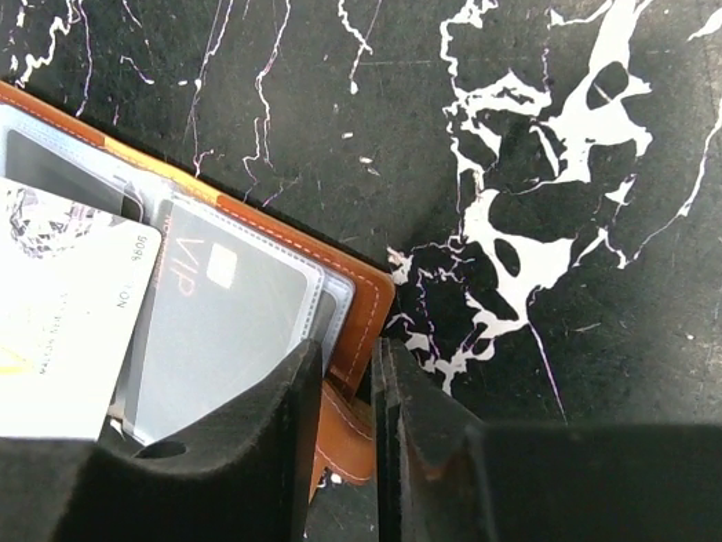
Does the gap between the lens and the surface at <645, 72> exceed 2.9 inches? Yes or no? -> yes
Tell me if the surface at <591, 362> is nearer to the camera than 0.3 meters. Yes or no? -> yes
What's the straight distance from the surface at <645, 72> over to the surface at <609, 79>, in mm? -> 7
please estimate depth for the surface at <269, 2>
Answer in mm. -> 138
